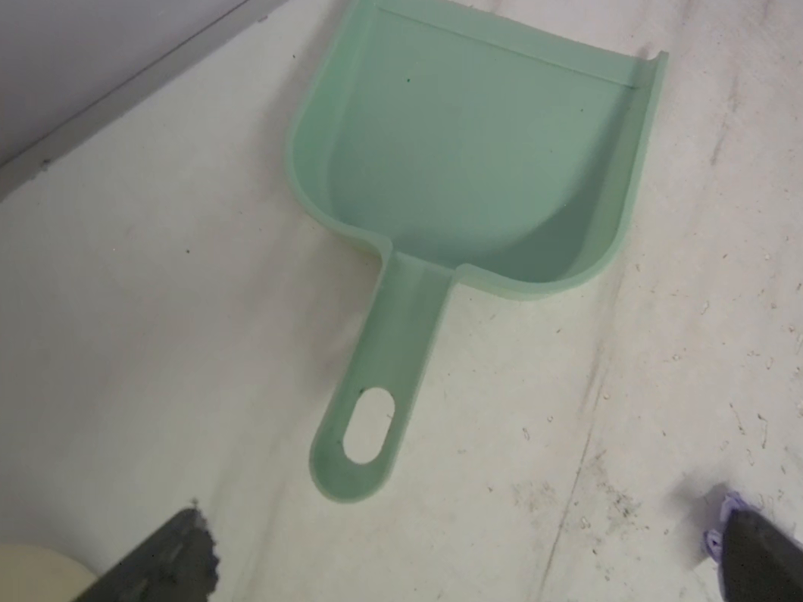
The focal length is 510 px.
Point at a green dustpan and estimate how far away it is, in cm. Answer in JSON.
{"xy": [468, 138], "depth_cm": 23.2}
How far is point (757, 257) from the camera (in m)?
0.22
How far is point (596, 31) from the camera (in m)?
0.25
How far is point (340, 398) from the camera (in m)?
0.17
